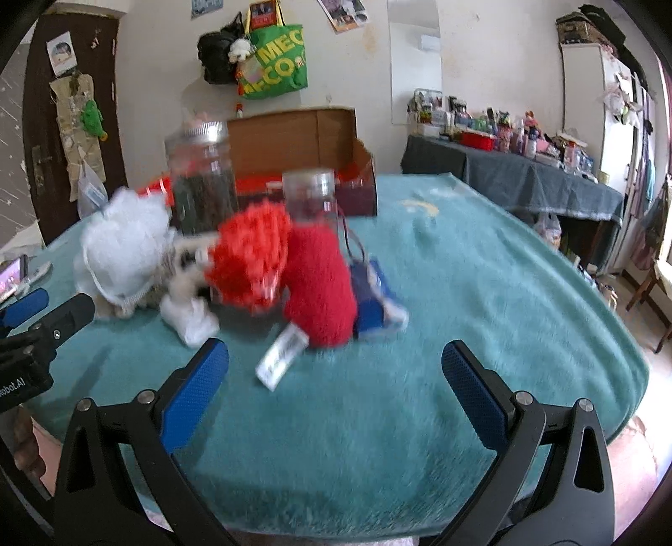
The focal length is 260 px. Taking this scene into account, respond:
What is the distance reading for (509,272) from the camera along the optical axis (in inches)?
7.79

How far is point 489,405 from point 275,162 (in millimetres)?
547

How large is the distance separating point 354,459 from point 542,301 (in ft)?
0.608

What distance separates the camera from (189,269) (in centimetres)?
16.1

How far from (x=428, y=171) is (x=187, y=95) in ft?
4.544

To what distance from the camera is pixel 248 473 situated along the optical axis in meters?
0.082

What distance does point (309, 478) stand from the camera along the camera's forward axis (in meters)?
0.082

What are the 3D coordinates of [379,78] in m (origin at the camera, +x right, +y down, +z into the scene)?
(0.239, -0.999, 1.085)

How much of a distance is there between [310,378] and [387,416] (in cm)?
4.6

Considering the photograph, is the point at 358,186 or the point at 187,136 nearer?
the point at 187,136

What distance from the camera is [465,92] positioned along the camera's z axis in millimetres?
1088

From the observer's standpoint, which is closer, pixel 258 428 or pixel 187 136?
pixel 258 428

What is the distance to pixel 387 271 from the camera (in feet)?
0.691

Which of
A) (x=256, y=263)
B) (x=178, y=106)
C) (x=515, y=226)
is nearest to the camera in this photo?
(x=256, y=263)

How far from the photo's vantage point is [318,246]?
146mm

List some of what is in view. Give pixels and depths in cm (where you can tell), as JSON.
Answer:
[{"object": "white label", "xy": [282, 356], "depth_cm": 13.1}, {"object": "smaller glass jar", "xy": [311, 198]}]

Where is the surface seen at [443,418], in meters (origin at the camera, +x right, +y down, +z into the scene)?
(0.053, 0.073, 0.102)

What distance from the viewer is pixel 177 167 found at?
0.164 meters
